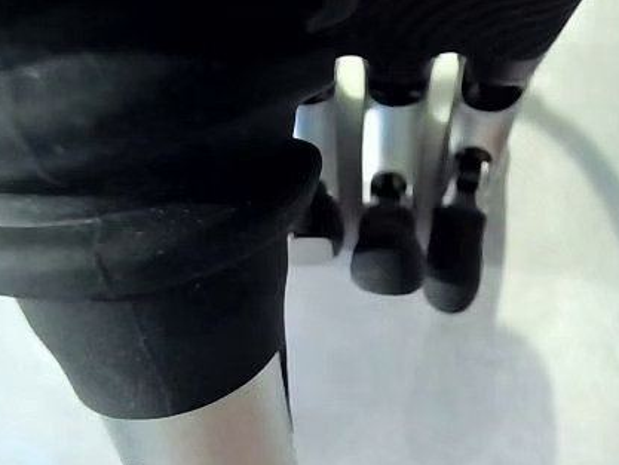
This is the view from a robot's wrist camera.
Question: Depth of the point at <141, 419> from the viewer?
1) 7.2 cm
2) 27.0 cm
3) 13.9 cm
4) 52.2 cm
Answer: 1) 7.2 cm

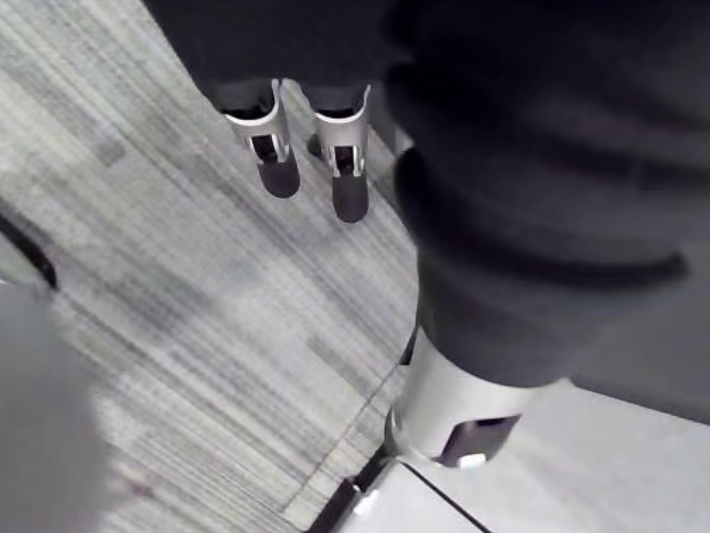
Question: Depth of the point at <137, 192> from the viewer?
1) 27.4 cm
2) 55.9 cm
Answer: 2) 55.9 cm

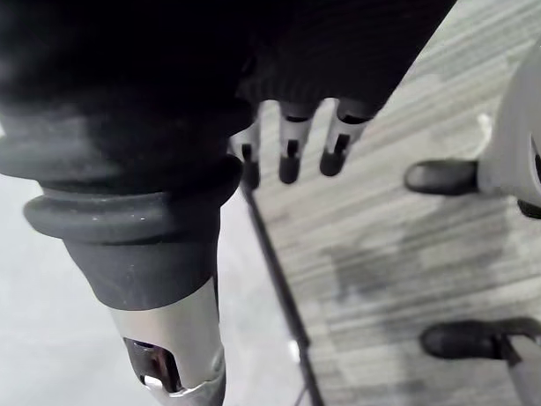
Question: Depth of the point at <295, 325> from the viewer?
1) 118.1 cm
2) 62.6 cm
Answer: 2) 62.6 cm

